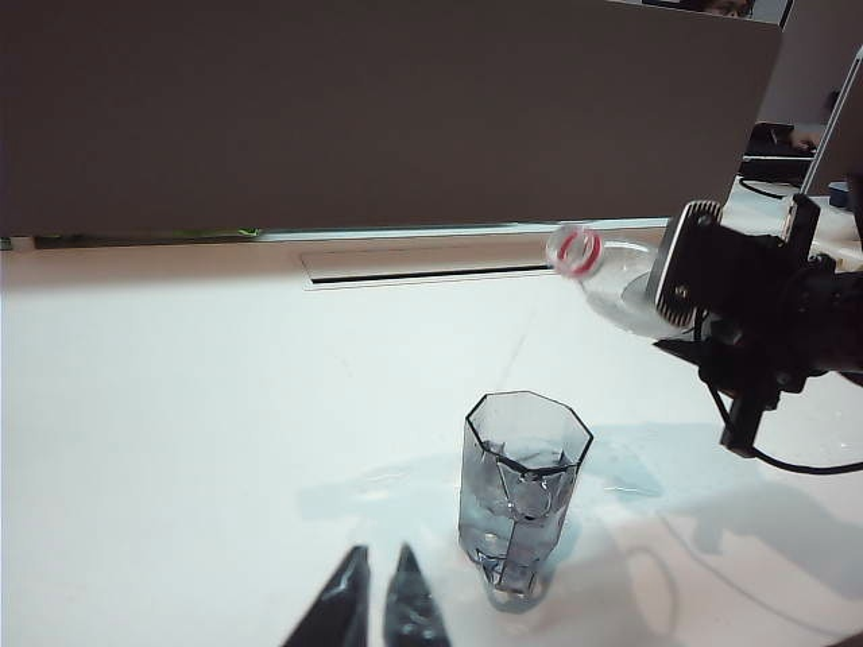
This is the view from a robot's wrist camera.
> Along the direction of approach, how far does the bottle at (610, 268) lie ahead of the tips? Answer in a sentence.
Along the gripper's pointing direction, the bottle at (610, 268) lies ahead of the fingertips by 29 centimeters.
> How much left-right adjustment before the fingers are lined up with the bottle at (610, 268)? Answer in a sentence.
To line the gripper up with the bottle at (610, 268), it needs to move 11 centimeters right.
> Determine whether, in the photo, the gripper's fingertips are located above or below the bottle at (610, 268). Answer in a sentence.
The gripper's fingertips appear below the bottle at (610, 268) in the photo.
